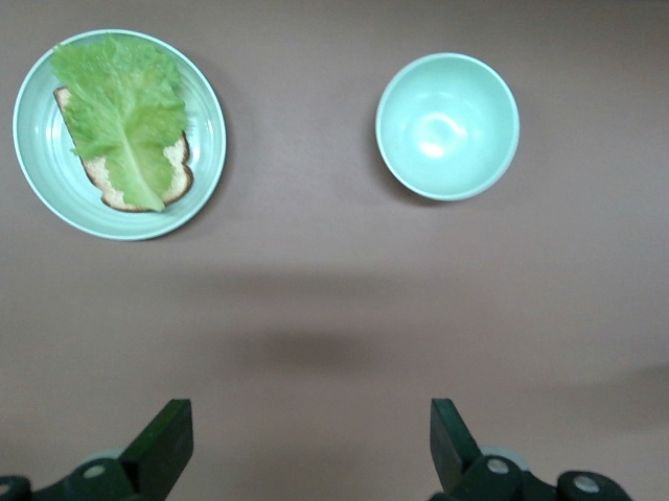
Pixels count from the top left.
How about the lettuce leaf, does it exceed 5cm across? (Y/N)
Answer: Y
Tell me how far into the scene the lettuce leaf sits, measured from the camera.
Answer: approximately 37.6cm
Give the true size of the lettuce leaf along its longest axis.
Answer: approximately 17.1cm
